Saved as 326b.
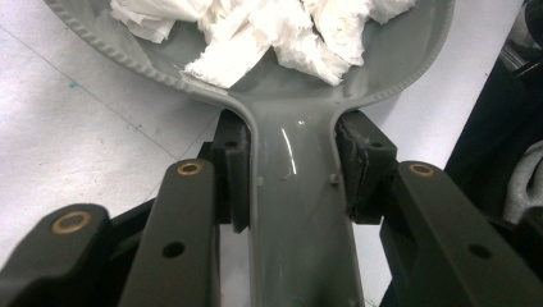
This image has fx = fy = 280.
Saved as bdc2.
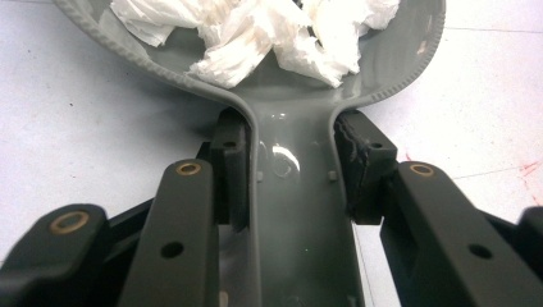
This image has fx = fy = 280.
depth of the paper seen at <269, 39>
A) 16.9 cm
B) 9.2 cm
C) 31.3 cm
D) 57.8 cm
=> B
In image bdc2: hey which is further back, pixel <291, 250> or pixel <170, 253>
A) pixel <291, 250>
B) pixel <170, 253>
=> A
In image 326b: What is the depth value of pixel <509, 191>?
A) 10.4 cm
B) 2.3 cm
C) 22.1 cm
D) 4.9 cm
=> C
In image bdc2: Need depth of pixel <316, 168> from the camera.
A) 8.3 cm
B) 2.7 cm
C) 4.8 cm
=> A
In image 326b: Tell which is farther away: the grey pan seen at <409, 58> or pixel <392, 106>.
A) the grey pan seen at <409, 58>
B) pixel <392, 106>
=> B
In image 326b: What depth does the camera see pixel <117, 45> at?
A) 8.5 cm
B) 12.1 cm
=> A
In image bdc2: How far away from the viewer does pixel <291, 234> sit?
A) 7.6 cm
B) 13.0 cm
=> A
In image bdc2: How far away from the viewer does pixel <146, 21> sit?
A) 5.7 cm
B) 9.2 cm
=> B
